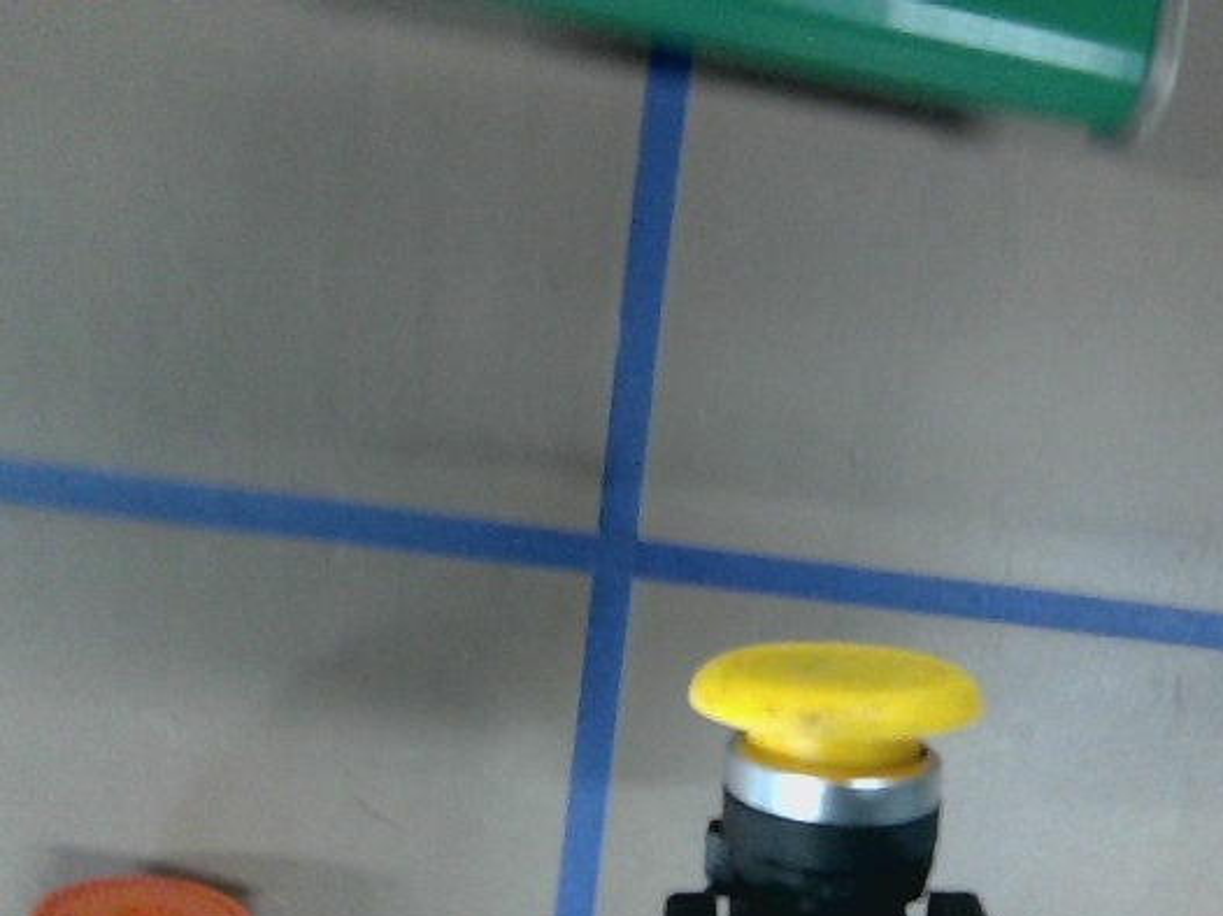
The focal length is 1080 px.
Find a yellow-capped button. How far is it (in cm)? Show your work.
Location: (840, 707)
Edge pixels: (689, 693), (976, 719)
Size in the image = √((976 − 689)² + (719 − 693)²) = 288 px
True size ≈ 4.1 cm
Depth = focal length × true size ÷ size in the image = 1080 × 4.1 ÷ 288 = 15.4 cm
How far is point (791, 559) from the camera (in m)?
0.28
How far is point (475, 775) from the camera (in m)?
0.27
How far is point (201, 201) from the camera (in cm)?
24.2
